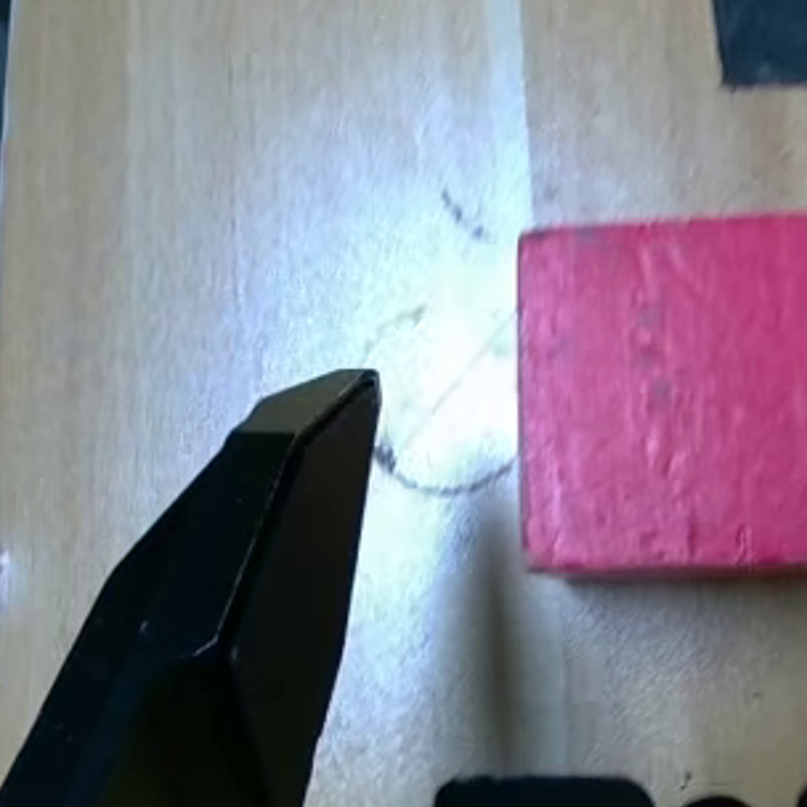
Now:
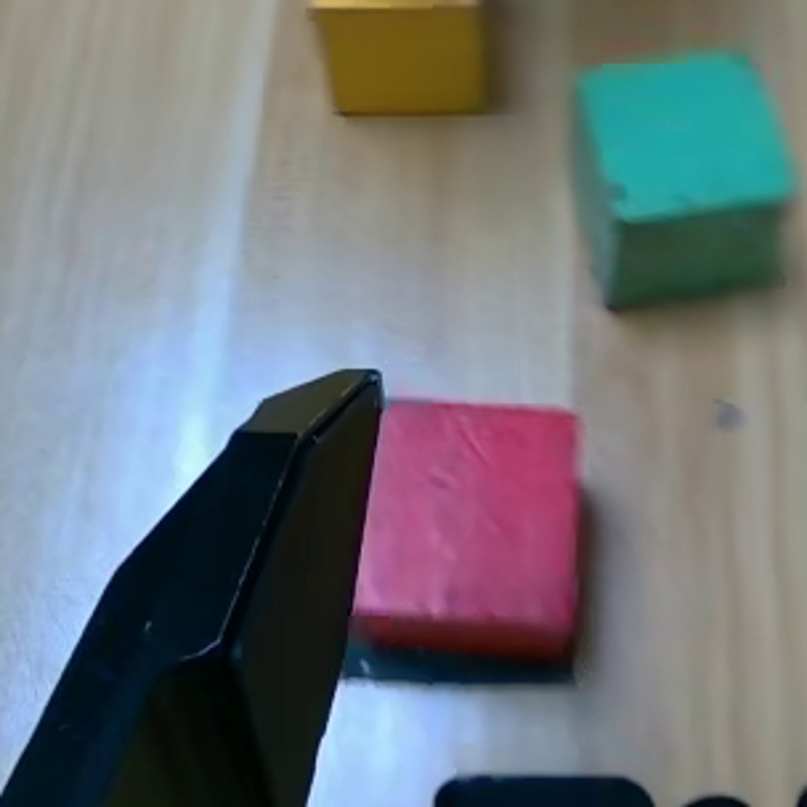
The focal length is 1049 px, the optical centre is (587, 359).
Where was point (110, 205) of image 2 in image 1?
out of view
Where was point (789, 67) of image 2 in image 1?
out of view
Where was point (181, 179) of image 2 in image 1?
out of view
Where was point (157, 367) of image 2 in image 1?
out of view
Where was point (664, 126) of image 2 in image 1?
out of view
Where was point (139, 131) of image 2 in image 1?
out of view
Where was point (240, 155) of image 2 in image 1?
out of view
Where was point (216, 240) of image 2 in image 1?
out of view
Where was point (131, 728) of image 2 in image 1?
on the gripper
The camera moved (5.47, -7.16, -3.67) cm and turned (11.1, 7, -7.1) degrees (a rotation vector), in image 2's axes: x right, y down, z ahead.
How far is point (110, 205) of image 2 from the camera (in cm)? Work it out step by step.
In image 1: out of view, so can't triangulate
Estimated depth ≈ 25.4 cm
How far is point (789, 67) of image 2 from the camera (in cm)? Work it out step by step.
In image 1: out of view, so can't triangulate
Estimated depth ≈ 28.5 cm
